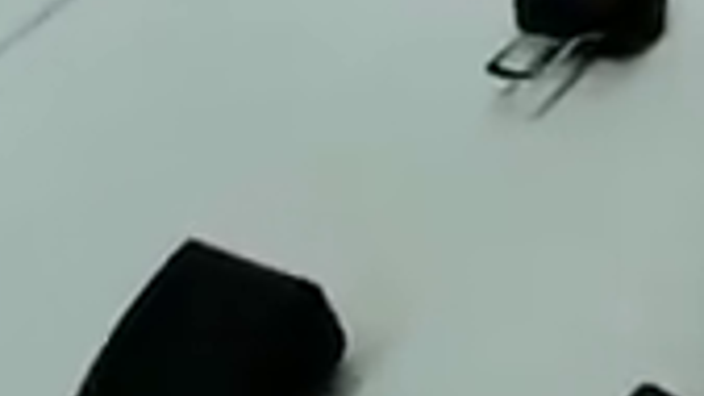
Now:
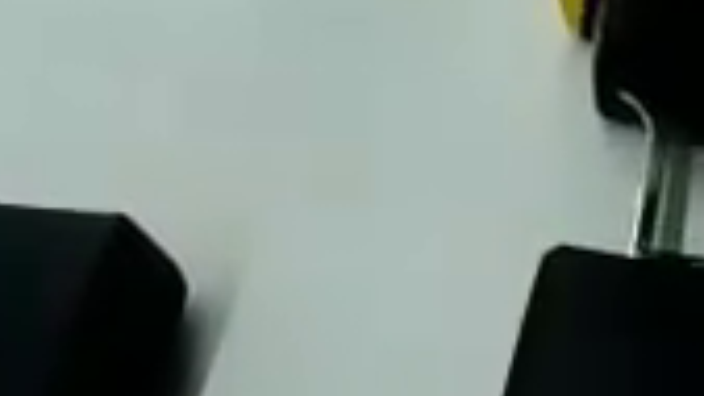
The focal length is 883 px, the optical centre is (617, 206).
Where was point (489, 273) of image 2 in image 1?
[571, 388]
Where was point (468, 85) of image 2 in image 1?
[589, 248]
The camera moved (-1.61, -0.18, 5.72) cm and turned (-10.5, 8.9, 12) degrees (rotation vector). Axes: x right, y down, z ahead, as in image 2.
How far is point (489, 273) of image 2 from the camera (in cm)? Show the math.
Match in image 1: (571, 388)
Lens distortion: small
With the camera's turn undone = (571, 388) rotated by (10.5, -8.9, -12) degrees = (457, 246)
Shift in x = 457 - 489 = -32 px
Pixels from centre = 457 - 617 = -160 px
Depth = (focal length * move right - pixels from centre * move ahead) / shift = (883 * (-1.61) - (-160) * 5.72) / (-32) = (-1421.63 - (-915.2)) / (-32) = -506.43 / (-32) = 15.8 cm
